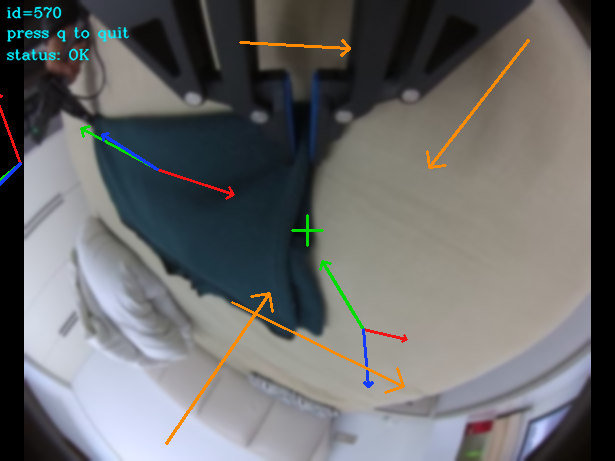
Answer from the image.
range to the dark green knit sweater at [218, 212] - 16 centimetres
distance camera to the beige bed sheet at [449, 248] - 11 centimetres
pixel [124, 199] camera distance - 27 centimetres
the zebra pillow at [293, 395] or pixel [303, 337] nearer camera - pixel [303, 337]
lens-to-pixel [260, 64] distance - 9 centimetres
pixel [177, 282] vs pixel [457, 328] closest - pixel [457, 328]
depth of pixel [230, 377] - 122 centimetres
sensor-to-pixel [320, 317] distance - 21 centimetres
